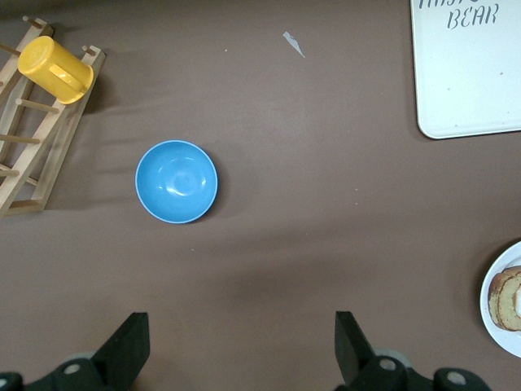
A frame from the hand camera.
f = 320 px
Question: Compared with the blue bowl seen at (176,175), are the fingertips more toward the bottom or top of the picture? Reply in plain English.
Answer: The fingertips are closer to the bottom edge than the blue bowl seen at (176,175).

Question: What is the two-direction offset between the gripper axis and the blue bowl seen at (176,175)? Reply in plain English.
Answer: To center the blue bowl seen at (176,175) on the tool axis, the gripper moves 14 centimetres left and 7 centimetres up.

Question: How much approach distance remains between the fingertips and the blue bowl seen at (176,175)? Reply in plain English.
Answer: The blue bowl seen at (176,175) lies ahead of the gripper tips, along the gripper axis, by 39 centimetres.

